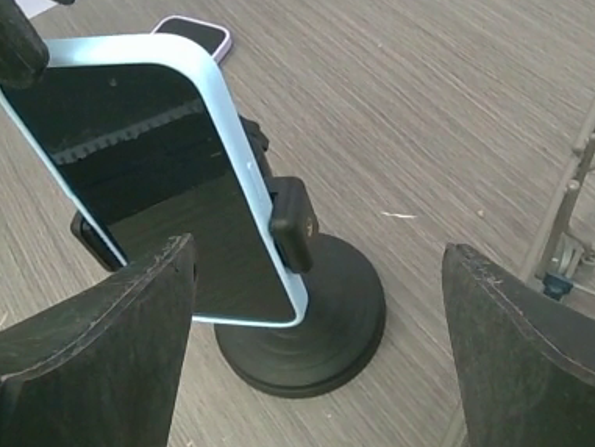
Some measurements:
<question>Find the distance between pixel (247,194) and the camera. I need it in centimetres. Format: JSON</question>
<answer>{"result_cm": 20.8}</answer>
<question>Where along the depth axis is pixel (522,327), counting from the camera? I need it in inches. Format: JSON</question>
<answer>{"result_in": 3.6}</answer>
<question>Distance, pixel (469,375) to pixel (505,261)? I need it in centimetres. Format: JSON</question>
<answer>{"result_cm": 29.9}</answer>
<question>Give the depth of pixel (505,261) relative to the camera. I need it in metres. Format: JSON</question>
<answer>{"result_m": 0.404}</answer>
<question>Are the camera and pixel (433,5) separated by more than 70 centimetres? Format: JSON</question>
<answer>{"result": false}</answer>
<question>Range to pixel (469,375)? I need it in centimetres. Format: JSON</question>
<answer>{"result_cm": 12.3}</answer>
